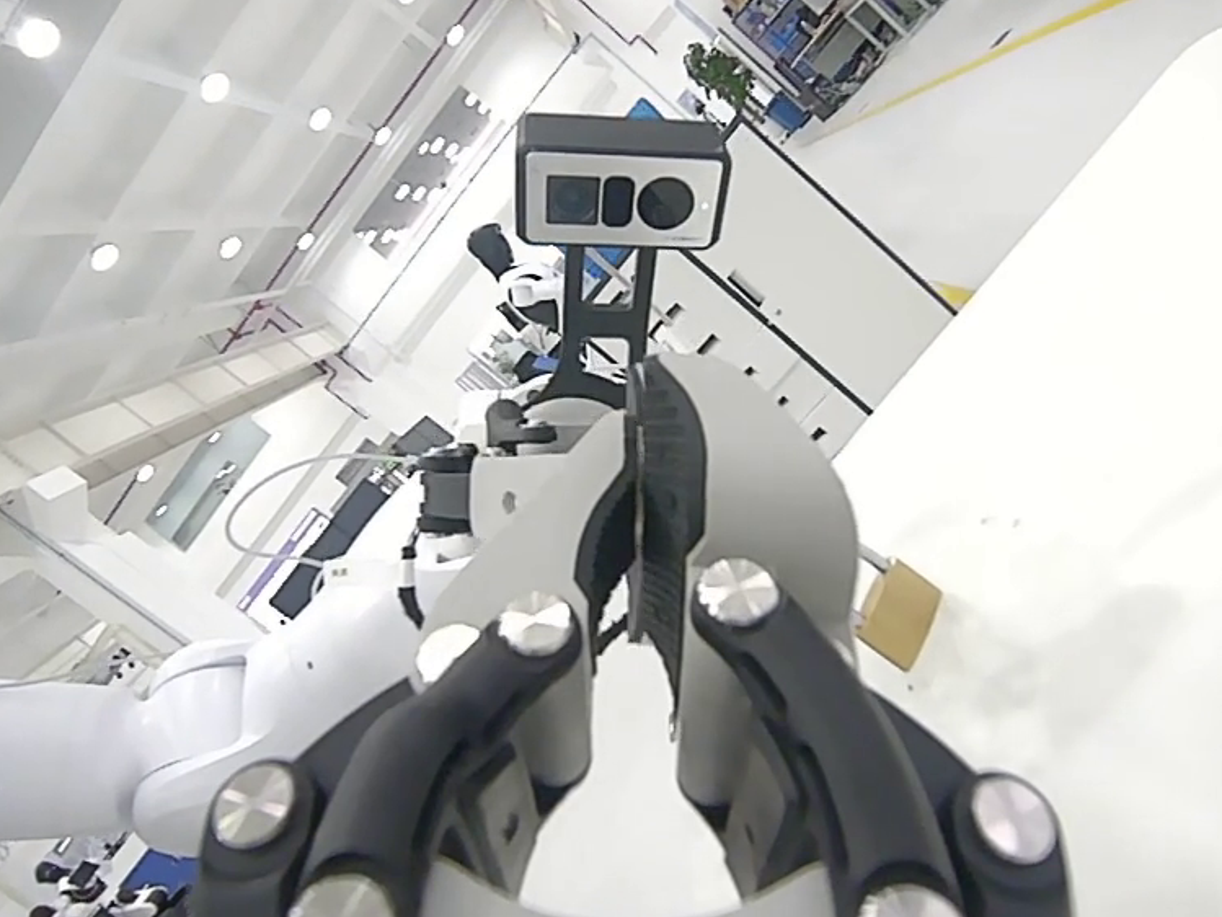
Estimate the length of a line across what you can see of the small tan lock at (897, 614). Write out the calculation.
Physical size: about 4.6 cm
Opposite edges: (878, 654), (919, 572)
Apparent size = sqrt((919 - 878)^2 + (654 - 572)^2) = 92 px
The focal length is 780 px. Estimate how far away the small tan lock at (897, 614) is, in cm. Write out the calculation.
Depth = focal length * physical size / apparent size = 780 * 4.6 / 92 = 39.0 cm
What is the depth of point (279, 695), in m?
0.432
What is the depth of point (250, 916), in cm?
6.9
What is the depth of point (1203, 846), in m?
0.206
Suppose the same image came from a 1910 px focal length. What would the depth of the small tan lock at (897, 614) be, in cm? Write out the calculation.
Depth = focal length * physical size / apparent size = 1910 * 4.6 / 92 = 95.5 cm
